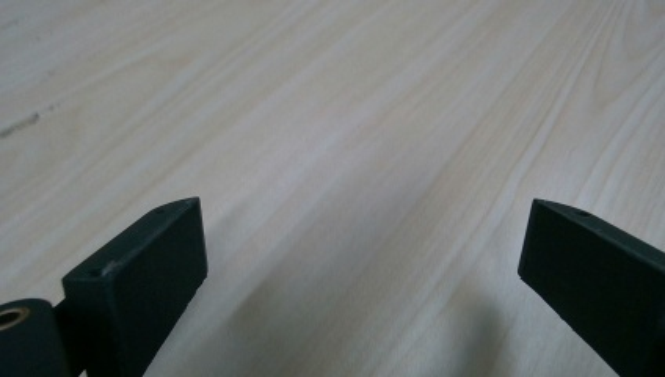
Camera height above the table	5 inches
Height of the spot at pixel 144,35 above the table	0 inches
